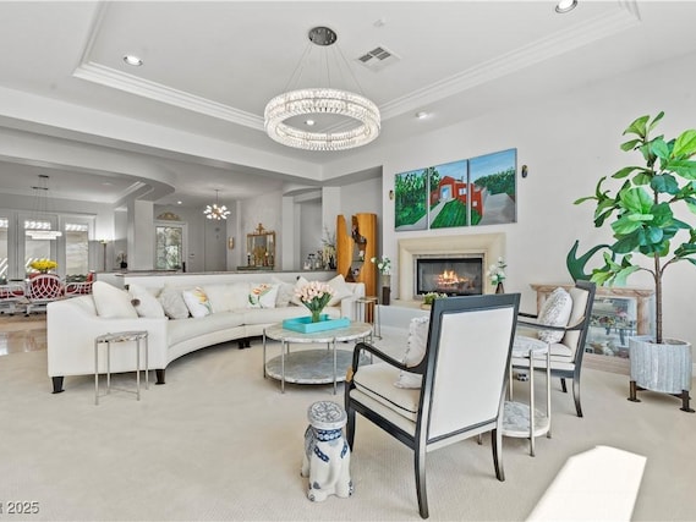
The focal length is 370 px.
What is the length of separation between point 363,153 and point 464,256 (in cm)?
262

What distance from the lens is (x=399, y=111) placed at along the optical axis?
480 centimetres

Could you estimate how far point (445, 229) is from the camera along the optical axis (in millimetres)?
5421

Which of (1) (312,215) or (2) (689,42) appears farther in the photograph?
(1) (312,215)

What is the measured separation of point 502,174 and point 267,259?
22.1 ft

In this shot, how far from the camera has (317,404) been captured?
1.90 meters

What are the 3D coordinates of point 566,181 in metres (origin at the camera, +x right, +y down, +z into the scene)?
(2.50, -0.91, 4.18)

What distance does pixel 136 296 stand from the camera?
395 cm

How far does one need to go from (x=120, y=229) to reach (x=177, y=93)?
8622 mm

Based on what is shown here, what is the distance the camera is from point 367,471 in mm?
1991

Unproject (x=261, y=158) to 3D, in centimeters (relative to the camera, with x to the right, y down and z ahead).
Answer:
(-146, -174, 638)

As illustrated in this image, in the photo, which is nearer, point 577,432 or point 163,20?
point 577,432

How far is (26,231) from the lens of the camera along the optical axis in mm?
10321

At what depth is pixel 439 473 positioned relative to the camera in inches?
76.9

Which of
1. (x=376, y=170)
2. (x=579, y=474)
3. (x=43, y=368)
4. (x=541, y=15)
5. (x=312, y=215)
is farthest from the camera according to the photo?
(x=312, y=215)

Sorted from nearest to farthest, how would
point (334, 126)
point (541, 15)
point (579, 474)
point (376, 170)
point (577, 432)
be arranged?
1. point (579, 474)
2. point (577, 432)
3. point (541, 15)
4. point (334, 126)
5. point (376, 170)

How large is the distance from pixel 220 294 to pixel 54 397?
2.22 meters

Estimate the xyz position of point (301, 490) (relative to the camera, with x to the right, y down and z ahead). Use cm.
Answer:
(-22, 112, 182)

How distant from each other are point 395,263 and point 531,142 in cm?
266

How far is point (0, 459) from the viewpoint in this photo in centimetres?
215

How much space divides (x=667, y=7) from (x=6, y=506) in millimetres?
5215

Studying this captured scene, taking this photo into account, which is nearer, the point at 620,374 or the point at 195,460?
the point at 195,460

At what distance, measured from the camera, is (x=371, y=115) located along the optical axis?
11.5ft
